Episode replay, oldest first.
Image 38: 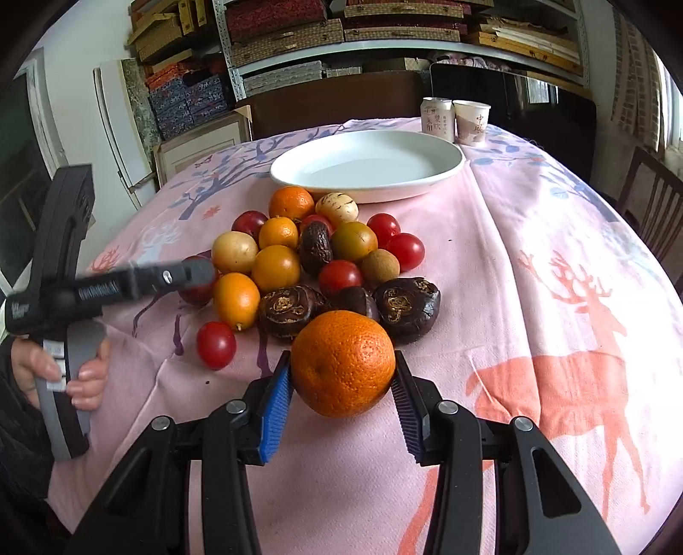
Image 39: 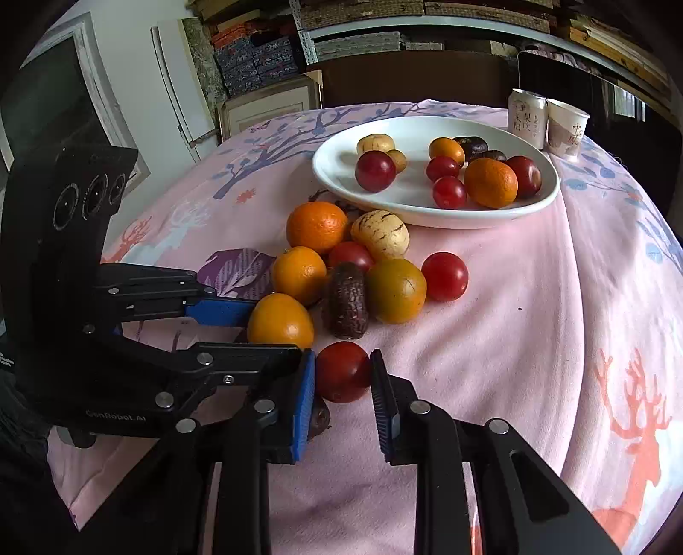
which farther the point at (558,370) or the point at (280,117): point at (280,117)
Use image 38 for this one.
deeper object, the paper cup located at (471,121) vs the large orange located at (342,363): paper cup
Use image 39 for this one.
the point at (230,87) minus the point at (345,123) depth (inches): 27
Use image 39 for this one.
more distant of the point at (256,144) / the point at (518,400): point at (256,144)
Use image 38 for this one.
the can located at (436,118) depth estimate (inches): 15
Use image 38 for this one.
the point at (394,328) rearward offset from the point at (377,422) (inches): 1
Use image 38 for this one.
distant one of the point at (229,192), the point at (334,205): point at (229,192)
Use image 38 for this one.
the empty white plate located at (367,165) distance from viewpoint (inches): 14
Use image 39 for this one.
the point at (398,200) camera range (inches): 9
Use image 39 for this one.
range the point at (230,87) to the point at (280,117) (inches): 42
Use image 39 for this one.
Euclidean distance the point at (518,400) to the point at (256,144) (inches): 22
